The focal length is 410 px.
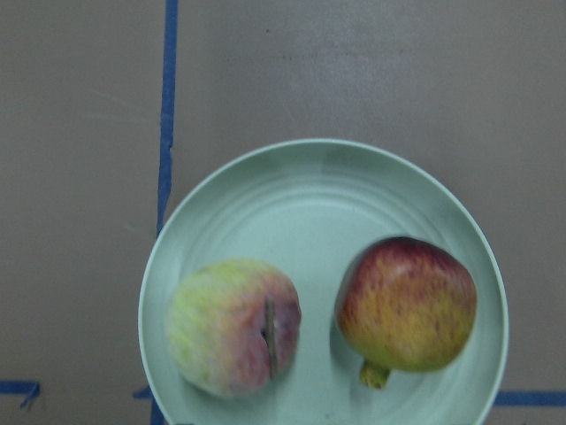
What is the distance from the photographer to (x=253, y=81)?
12.16 inches

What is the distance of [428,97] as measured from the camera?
0.295 meters

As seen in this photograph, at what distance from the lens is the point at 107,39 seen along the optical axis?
325mm

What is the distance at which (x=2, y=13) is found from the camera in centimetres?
33.7

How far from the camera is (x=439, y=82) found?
0.971ft

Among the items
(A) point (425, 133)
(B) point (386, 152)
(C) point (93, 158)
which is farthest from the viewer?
(C) point (93, 158)

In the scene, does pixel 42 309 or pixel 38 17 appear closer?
pixel 42 309

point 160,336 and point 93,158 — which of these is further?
point 93,158

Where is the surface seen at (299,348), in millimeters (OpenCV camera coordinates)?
(10, 93, 279)

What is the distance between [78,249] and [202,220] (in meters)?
0.104

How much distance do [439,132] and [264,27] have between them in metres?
0.153

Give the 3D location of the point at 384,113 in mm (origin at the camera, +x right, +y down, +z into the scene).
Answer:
(73, -71, 297)

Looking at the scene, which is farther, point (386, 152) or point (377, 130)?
point (377, 130)

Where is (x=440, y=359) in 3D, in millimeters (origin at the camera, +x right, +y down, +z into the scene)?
(80, 76, 210)

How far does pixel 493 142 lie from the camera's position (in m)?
0.287

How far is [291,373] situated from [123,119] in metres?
0.224

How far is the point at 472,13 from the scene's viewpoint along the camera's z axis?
30.0 cm

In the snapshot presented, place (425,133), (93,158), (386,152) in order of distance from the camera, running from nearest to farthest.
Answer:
(386,152) → (425,133) → (93,158)

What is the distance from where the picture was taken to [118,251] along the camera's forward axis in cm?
30.3

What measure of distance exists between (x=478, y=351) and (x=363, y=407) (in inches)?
3.23

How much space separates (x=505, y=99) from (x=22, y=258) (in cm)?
37.4

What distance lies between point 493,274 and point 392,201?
3.00 inches

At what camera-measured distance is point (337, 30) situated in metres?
0.308
